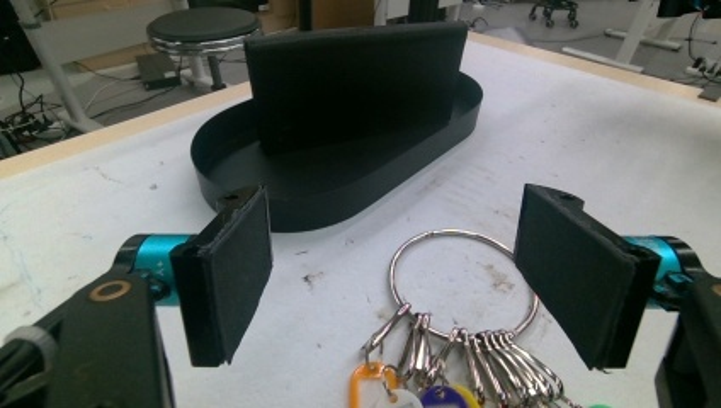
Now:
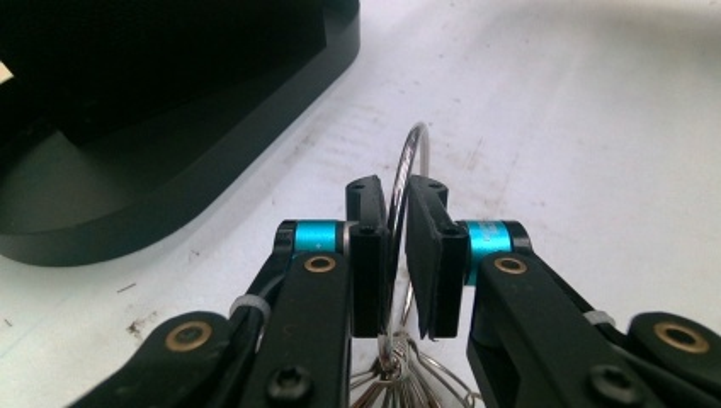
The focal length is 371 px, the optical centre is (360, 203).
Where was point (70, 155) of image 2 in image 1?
[261, 161]
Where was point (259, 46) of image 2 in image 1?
[404, 111]
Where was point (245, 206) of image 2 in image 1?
[387, 217]
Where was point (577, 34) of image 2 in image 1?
[664, 143]
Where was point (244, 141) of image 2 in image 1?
[394, 172]
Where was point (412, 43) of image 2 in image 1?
[519, 128]
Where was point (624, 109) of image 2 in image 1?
[707, 206]
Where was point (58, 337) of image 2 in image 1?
hidden
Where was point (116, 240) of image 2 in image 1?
[302, 218]
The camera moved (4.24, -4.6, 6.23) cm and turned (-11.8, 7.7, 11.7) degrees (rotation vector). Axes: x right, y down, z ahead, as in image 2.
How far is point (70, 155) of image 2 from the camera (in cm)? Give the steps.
Same point in image 1: (261, 161)
Lens distortion: small
Corrected for the turn = (261, 161) rotated by (11.8, -7.7, -11.7) degrees = (185, 106)
Disparity in x = 185 - 70 = 115 px
Pixels from centre = 185 - 360 = -175 px
Depth = (focal length × move right - pixels from centre × move ahead) / disparity = (371 × 4.24 - (-175) × 6.23) / 115 = (1573.04 - (-1090.25)) / 115 = 2663.29 / 115 = 23.2 cm
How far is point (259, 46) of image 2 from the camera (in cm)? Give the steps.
Same point in image 1: (404, 111)
Lens distortion: small
Corrected for the turn = (404, 111) rotated by (11.8, -7.7, -11.7) degrees = (326, 23)
Disparity in x = 326 - 259 = 67 px
Pixels from centre = 326 - 360 = -34 px
Depth = (focal length × move right - pixels from centre × move ahead) / disparity = (371 × 4.24 - (-34) × 6.23) / 67 = (1573.04 - (-211.82)) / 67 = 1784.86 / 67 = 26.6 cm
